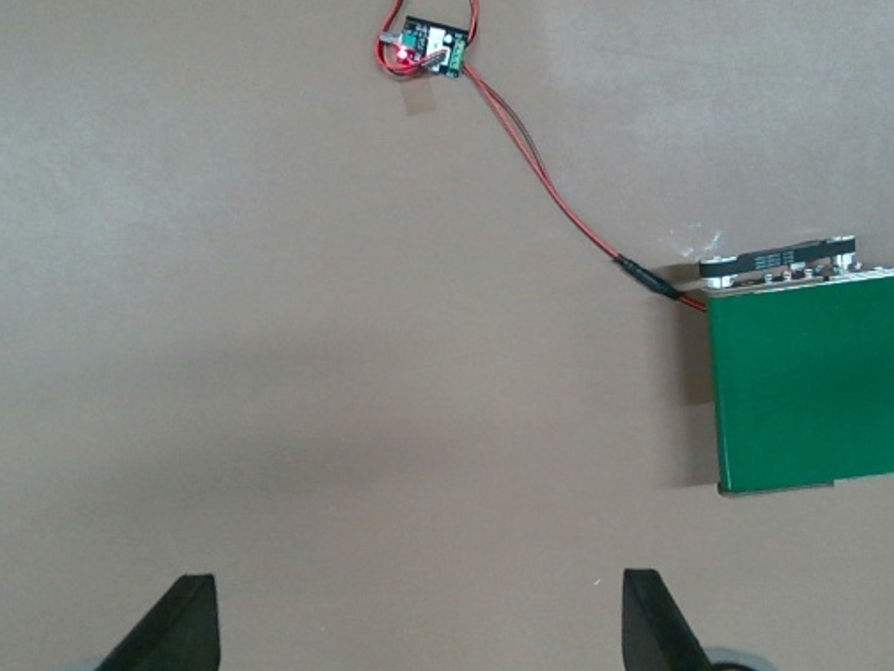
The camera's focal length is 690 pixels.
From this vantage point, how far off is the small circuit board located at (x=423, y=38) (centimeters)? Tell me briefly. 51.3 cm or so.
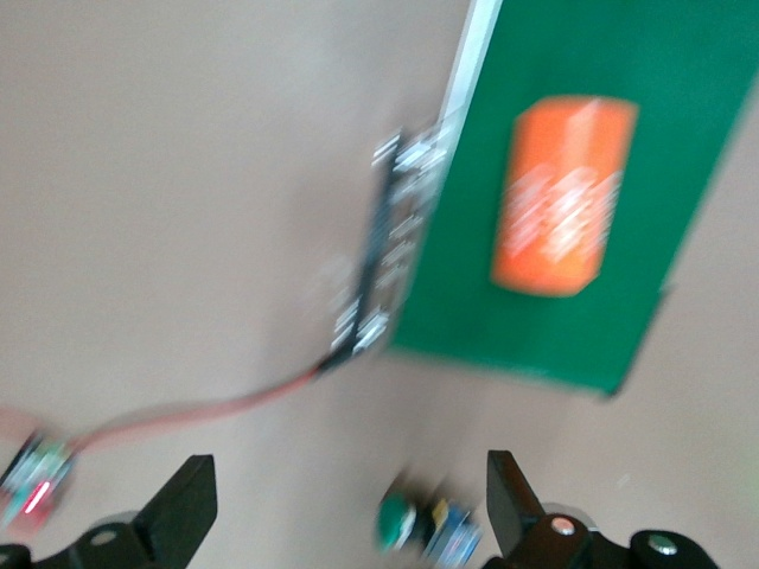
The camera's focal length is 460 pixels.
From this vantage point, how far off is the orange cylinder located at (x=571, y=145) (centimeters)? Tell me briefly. 22.0 cm or so.
